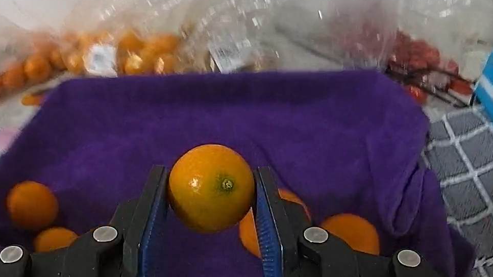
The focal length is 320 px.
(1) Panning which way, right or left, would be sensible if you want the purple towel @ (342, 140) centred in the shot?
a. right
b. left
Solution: a.
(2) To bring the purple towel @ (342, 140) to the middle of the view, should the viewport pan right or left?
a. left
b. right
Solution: b.
